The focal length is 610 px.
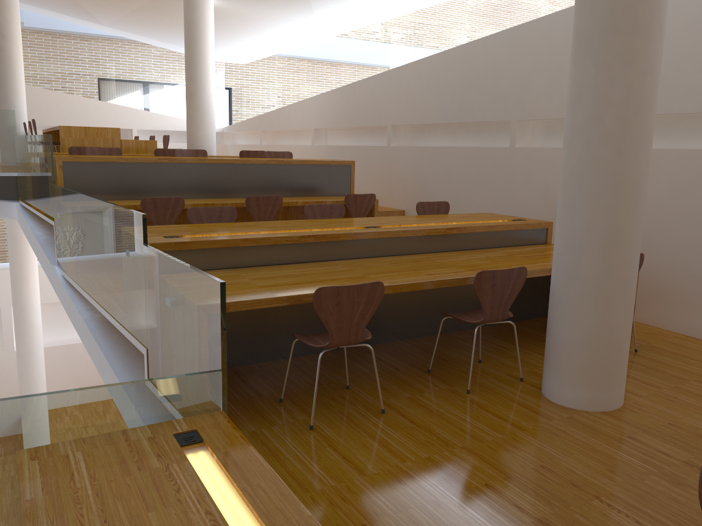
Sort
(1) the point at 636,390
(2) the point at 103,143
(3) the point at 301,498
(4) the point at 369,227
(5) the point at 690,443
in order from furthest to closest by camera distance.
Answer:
1. (2) the point at 103,143
2. (4) the point at 369,227
3. (1) the point at 636,390
4. (5) the point at 690,443
5. (3) the point at 301,498

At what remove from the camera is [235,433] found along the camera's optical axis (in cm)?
234

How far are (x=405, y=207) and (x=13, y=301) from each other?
7.09 m

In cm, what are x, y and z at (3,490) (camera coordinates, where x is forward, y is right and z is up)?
(224, -128, -84)

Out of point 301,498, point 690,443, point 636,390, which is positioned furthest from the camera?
point 636,390

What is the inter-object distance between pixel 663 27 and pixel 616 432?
1.96 meters

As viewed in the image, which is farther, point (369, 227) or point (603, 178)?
point (369, 227)

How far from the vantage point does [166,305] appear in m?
3.08

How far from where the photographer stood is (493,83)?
6151mm

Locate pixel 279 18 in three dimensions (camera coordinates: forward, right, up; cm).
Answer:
(940, -111, 378)

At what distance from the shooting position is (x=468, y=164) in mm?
6557

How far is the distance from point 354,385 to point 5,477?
1.78 meters

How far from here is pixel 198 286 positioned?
267 cm

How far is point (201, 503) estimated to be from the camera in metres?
1.87

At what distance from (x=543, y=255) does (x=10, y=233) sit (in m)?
9.06

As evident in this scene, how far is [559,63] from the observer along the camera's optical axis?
5423 millimetres

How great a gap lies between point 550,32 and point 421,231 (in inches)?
101

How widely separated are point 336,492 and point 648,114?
89.3 inches

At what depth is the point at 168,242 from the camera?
134 inches

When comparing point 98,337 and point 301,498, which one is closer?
point 301,498

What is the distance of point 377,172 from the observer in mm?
8131

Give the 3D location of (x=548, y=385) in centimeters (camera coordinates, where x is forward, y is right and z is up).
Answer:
(332, 108, -67)
